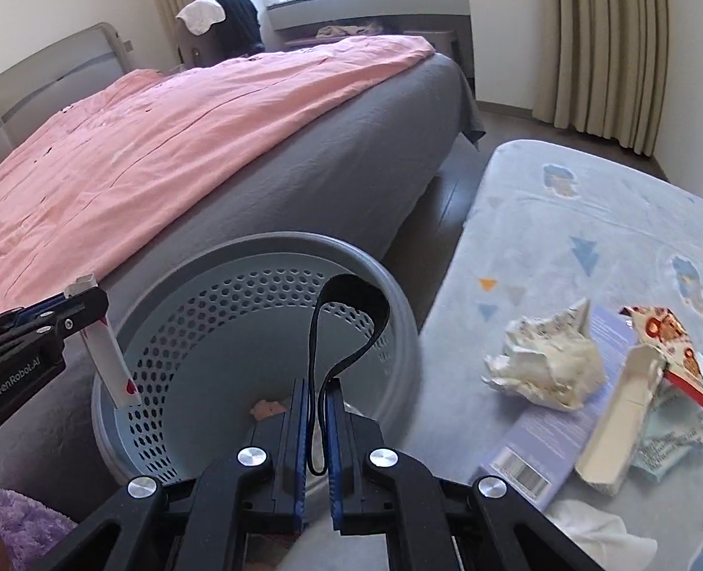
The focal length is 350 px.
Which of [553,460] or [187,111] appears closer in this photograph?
[553,460]

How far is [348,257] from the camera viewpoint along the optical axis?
0.973ft

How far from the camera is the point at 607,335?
0.627ft

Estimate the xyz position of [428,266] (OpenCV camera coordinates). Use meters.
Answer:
(0.217, -0.055, 0.976)

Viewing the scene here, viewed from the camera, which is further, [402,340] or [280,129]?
[280,129]

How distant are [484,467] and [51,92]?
7.790 feet

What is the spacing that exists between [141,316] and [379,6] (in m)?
2.27

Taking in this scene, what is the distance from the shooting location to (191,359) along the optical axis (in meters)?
0.35

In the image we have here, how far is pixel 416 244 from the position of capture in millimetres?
1042

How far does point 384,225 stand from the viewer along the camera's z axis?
0.67 m

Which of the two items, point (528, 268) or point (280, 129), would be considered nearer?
point (528, 268)

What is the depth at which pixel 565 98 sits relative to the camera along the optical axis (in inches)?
52.41

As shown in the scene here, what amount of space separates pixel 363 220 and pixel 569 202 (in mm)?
339

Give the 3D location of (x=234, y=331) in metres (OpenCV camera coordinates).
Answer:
(-0.133, 0.052, 0.384)

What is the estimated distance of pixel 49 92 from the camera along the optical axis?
1.21 meters

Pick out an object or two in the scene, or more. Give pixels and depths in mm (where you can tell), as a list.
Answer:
- blanket (603, 215): 328 mm
- black strap (351, 318)

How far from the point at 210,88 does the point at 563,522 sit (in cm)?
75.3

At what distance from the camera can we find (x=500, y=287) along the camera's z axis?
274 millimetres
